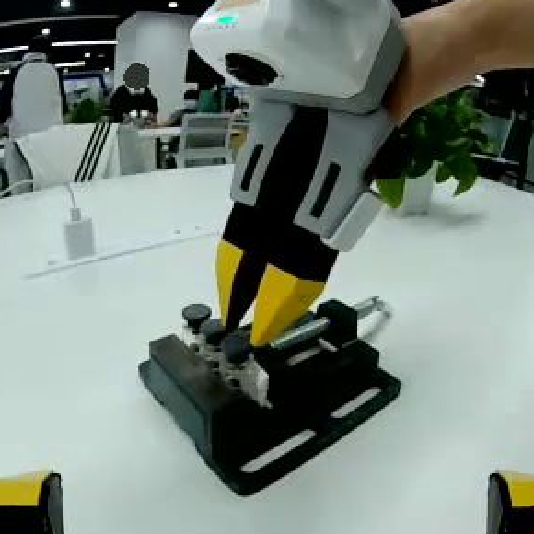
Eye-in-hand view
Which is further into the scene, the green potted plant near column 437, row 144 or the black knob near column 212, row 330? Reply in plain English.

Between the green potted plant near column 437, row 144 and the black knob near column 212, row 330, the one lying at greater depth is the green potted plant.

